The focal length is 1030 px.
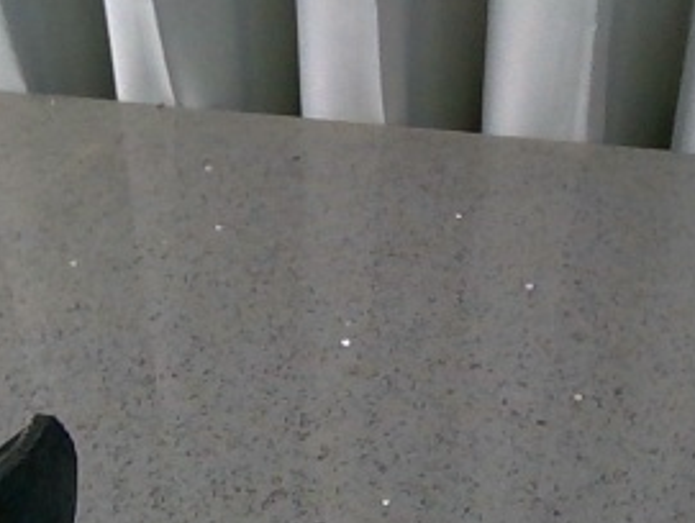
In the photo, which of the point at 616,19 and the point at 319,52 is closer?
the point at 616,19

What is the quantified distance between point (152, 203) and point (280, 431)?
8.98 inches

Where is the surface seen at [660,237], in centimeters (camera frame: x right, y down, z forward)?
(18.4, -1.4, 59.5)

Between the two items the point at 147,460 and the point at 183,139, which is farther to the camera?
the point at 183,139

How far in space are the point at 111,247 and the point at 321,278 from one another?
0.12 m

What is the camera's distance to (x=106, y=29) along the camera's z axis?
0.76 m

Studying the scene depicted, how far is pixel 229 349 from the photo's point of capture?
1.667 feet

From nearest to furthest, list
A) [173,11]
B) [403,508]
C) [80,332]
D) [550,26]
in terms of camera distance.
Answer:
[403,508]
[80,332]
[550,26]
[173,11]

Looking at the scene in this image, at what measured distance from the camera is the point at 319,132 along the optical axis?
28.33 inches

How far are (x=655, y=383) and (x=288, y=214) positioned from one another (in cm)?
24.6

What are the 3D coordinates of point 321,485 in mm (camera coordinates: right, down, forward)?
(-10, 93, 428)

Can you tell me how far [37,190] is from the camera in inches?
25.55

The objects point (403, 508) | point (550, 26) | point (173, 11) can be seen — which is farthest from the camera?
point (173, 11)

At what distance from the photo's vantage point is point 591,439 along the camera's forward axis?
0.45 meters

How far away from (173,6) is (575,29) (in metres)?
0.27

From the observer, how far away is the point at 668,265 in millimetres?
567

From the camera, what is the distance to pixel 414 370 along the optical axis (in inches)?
19.38

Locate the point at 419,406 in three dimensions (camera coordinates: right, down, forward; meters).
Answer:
(0.033, 0.066, 0.470)

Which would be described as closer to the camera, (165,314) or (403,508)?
(403,508)

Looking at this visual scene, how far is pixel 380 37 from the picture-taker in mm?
676

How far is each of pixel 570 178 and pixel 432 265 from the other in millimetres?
144

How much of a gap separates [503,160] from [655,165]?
101 millimetres

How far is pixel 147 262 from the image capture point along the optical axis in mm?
577
